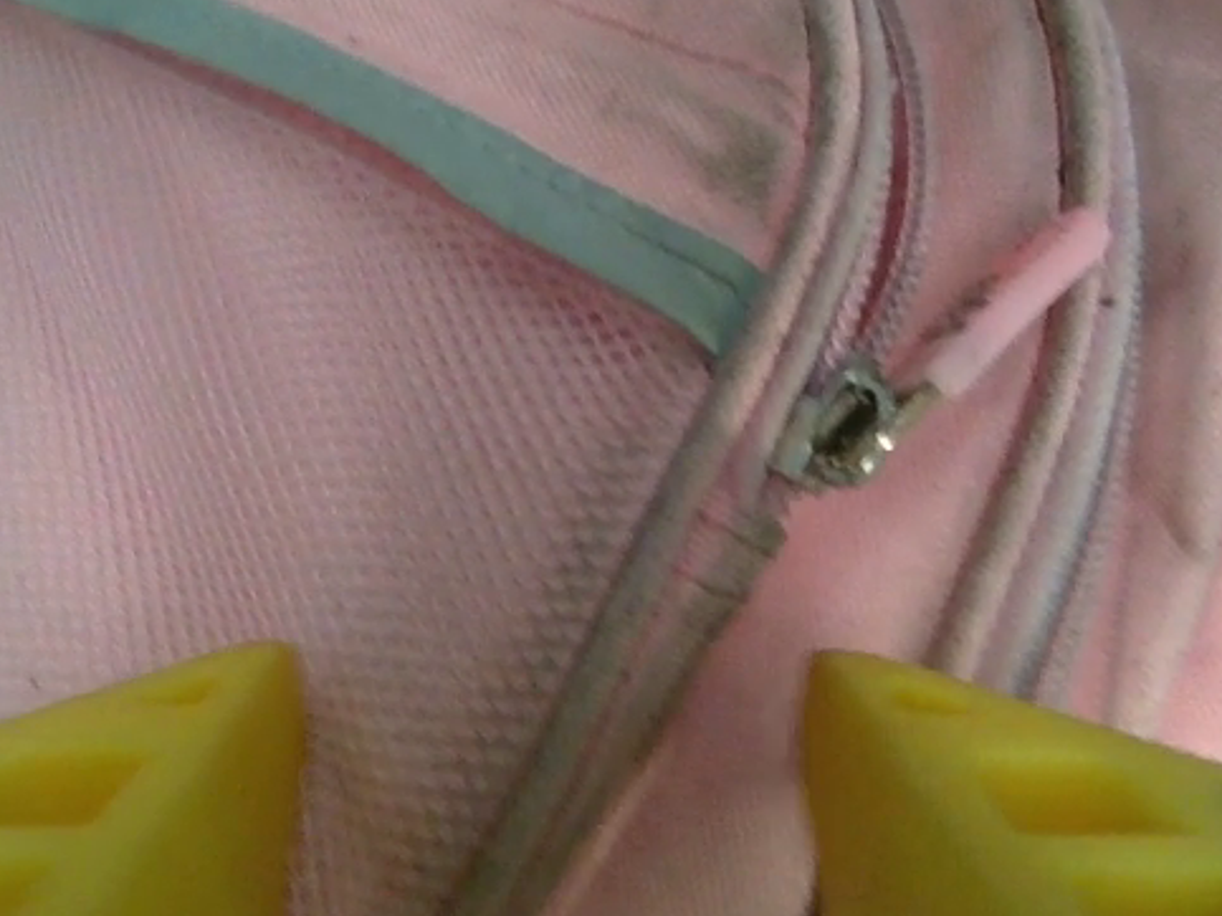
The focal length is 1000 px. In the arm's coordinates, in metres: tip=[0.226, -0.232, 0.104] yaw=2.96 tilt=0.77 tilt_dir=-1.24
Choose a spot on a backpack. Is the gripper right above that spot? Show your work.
Backpack: at (565, 226)
Spot straight below the gripper: (553, 700)
Gap right in the image ≈ 0.002 m
Gap up in the image ≈ 0.046 m
Image right, in the arm's axes = (cos(yaw), sin(yaw)) = (cos(2.96), sin(2.96)) = (-0.984, 0.181)
Image up, in the arm's axes = (-sin(yaw), cos(yaw)) = (-0.181, -0.984)
Move = gap right · image right + gap up · image up = 0.002 · (-0.984, 0.181) + 0.046 · (-0.181, -0.984) = (-0.010, -0.045) m
Goal = tip + move = (0.226, -0.232) + (-0.010, -0.045) = (0.216, -0.277) m
Length of the move = √((-0.010)² + (-0.045)²) = 0.046 m
Lined up (within 0.02 m)? 0.046 ≥ 0.02, so no
